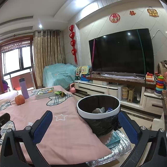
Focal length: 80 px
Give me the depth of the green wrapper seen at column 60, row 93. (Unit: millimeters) 534
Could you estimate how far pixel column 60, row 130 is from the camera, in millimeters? 236
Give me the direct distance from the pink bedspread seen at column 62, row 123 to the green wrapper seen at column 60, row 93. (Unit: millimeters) 285
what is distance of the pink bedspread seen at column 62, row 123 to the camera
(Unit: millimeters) 276
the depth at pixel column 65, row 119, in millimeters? 295
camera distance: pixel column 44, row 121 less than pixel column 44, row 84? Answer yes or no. yes
